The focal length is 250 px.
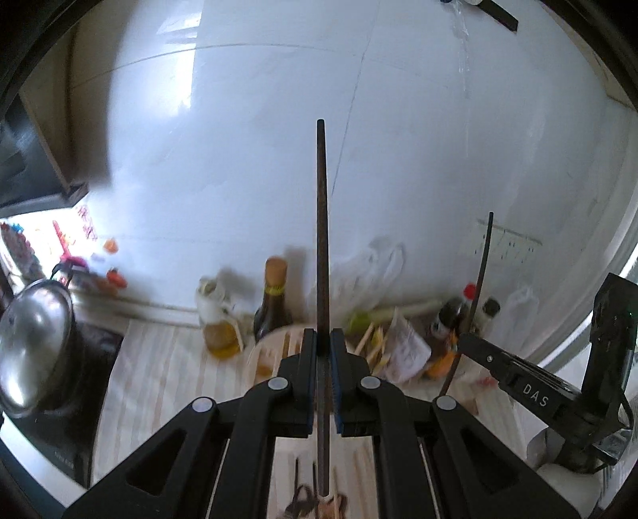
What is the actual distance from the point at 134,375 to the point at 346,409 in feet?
1.673

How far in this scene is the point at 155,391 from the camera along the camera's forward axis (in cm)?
35.0

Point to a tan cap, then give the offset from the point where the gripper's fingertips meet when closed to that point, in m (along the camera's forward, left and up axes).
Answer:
[276,272], offset (0.204, 0.063, 0.033)

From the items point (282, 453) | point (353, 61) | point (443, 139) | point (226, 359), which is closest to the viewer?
point (353, 61)

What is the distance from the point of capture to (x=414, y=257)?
408mm

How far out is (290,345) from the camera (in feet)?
0.955

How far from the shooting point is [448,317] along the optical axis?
1.453ft

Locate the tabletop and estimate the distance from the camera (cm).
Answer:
[160, 379], 37.1 cm

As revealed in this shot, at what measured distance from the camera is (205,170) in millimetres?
280

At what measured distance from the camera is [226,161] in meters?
0.276

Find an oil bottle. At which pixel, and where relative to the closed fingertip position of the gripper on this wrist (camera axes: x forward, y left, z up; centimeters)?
(219, 323), offset (25.1, 17.1, -5.5)

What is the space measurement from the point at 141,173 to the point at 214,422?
358 mm

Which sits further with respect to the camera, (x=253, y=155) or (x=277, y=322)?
(x=277, y=322)

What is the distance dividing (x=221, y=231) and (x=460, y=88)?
401 mm

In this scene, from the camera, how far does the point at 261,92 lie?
22.1 centimetres

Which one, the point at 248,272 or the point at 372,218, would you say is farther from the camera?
the point at 248,272

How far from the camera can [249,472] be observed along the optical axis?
4.2 cm

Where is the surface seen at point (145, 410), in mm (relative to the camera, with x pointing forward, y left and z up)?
(315, 332, -263)

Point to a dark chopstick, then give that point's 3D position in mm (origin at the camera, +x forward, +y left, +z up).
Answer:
(322, 240), at (126, -1, 16)

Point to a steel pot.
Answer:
[34,343]

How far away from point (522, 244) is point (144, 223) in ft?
2.394

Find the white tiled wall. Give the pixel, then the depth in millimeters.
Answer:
[419, 140], 270 millimeters

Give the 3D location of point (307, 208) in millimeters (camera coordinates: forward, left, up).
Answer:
(335, 20, 87)
